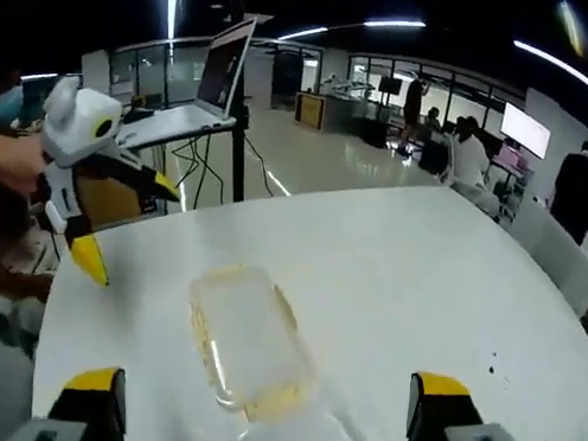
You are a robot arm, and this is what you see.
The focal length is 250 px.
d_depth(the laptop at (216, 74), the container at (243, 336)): 28 cm.
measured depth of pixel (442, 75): 375 cm.
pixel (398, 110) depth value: 430 cm.
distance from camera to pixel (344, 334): 27 cm.
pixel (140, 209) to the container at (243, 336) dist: 168 cm.
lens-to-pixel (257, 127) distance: 443 cm.
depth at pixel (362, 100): 461 cm.
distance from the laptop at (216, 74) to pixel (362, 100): 487 cm.
